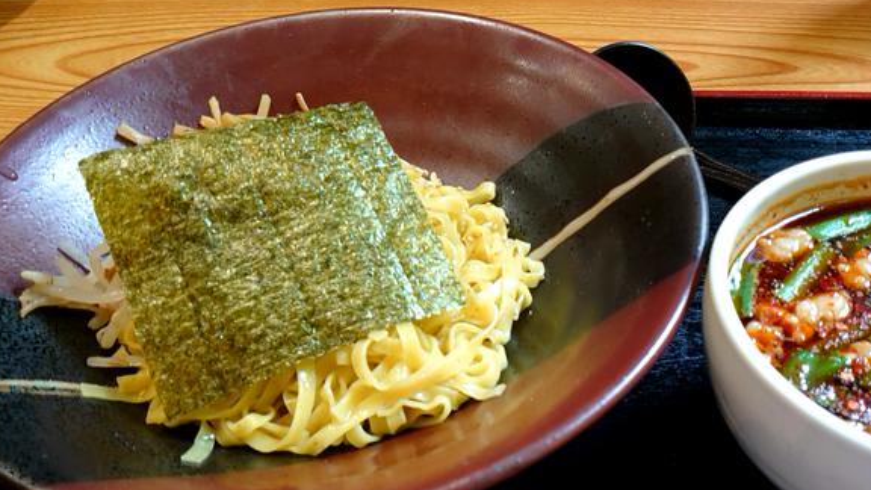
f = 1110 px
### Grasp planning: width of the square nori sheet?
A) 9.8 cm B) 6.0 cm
A)

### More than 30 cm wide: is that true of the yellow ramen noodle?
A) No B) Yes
A)

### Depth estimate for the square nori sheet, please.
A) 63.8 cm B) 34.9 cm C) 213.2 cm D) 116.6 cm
B)

